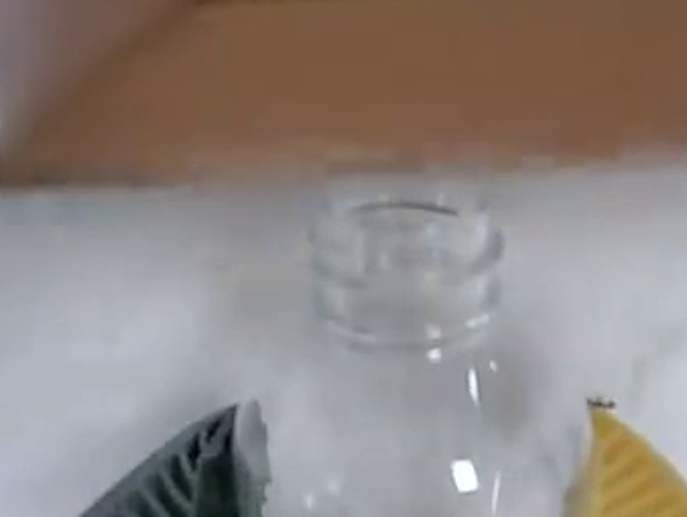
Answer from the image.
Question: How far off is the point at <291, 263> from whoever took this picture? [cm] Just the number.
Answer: 12.7

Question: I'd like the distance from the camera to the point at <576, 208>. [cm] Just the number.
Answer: 12.2

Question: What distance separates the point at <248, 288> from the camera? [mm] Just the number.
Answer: 128

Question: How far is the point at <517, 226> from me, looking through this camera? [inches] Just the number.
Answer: 4.8

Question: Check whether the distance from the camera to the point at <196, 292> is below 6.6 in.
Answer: Yes.

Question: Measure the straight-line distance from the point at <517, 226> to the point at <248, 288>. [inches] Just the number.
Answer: 1.5

